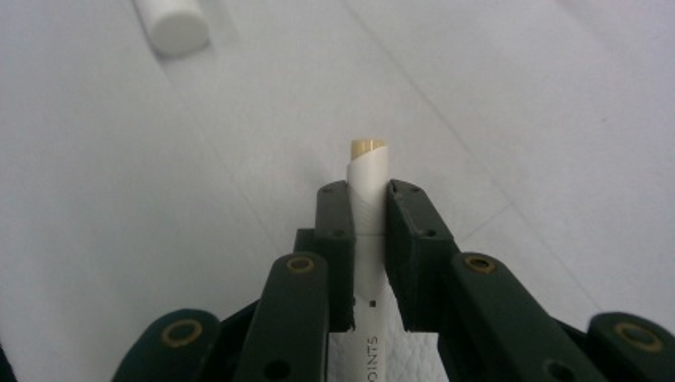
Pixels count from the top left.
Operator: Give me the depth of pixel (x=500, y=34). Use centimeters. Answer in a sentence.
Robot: Along the camera's viewing axis, pixel (x=500, y=34) is 16.6 centimeters out.
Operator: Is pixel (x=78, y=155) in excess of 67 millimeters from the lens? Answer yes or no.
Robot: Yes
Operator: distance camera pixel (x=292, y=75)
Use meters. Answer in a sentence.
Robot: The depth of pixel (x=292, y=75) is 0.160 meters.
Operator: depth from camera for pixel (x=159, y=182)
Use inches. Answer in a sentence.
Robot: The distance from the camera to pixel (x=159, y=182) is 5.8 inches.
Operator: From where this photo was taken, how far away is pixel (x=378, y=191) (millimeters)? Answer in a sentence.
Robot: In this image, the depth of pixel (x=378, y=191) is roughly 93 millimeters.
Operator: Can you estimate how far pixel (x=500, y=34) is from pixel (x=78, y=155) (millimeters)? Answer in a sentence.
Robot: The segment joining pixel (x=78, y=155) and pixel (x=500, y=34) has a length of 202 millimeters.
